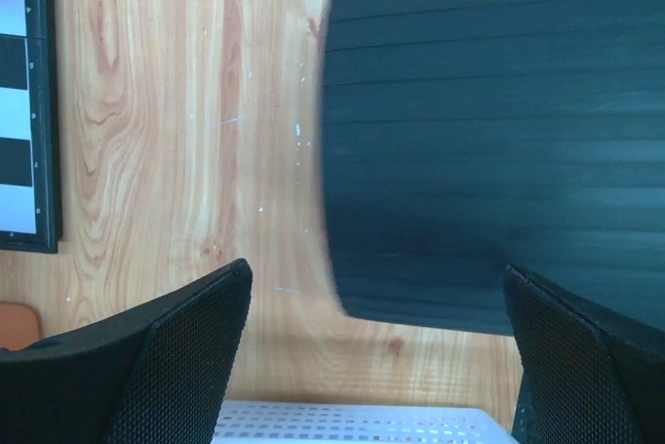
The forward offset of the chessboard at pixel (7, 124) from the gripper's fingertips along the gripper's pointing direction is 6 inches.
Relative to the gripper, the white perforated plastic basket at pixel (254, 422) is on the left.
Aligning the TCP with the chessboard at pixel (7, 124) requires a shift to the left.
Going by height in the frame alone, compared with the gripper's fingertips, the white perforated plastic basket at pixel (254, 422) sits lower.
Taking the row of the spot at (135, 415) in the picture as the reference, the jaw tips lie above it.
